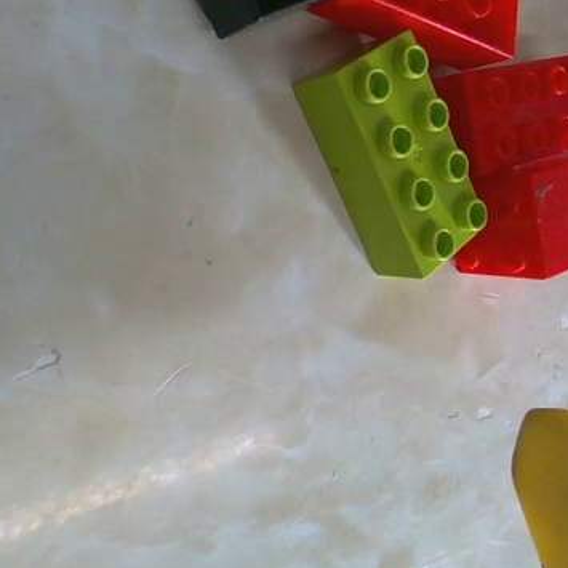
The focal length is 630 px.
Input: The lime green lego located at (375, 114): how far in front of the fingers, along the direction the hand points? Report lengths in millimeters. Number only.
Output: 94
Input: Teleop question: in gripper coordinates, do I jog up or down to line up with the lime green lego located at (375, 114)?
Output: up
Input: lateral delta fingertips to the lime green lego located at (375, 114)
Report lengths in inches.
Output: 1.7 right
